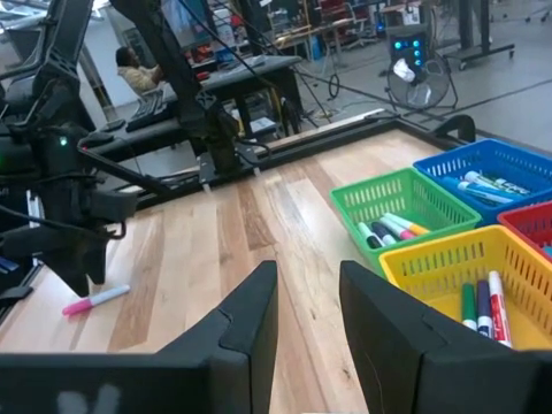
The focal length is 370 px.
(1) Find the distance between point (x=301, y=155) and the camera.
[a] 30.6 inches [b] 14.2 inches
Solution: [a]
(2) Find the distance between point (x=24, y=108) and the camera.
[a] 16.4 inches [b] 26.7 inches
Solution: [a]
(3) What's the additional depth of point (x=366, y=37) compared with point (x=152, y=255)?
[a] 88.9 inches [b] 29.1 inches [c] 155.4 inches [d] 50.9 inches
Solution: [c]
